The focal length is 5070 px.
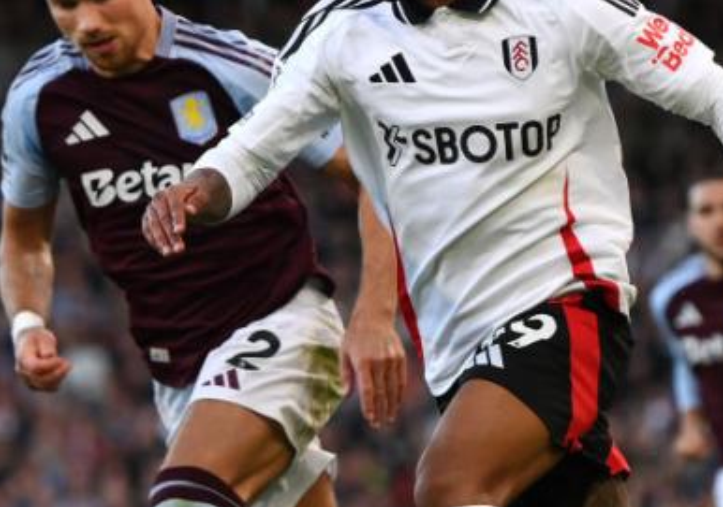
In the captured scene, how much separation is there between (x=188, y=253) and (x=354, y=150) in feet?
5.94

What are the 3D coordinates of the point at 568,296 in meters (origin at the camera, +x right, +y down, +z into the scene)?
(0.53, 0.11, 13.01)

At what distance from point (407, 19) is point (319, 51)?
267 millimetres

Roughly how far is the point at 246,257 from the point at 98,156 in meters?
0.55

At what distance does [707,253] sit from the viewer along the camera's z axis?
2262 centimetres

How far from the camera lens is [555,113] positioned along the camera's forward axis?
1306 centimetres

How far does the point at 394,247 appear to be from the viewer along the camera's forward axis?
14.1 metres

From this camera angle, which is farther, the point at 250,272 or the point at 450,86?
the point at 250,272

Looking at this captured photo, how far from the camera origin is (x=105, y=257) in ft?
51.2

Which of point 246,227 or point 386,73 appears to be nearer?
point 386,73

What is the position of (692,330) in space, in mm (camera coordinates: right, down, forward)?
(1473, 342, 22626)

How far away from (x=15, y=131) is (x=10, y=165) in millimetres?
200

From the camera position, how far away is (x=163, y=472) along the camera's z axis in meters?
14.5

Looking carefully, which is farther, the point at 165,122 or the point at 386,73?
the point at 165,122

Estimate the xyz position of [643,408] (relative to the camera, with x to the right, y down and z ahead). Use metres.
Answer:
(2.80, 1.54, 50.39)

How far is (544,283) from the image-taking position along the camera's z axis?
13.0m

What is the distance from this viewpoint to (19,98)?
613 inches

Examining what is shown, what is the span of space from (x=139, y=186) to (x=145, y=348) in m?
0.68

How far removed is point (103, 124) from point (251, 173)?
2394 millimetres

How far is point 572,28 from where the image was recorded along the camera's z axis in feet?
42.7

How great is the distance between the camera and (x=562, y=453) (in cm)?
1281
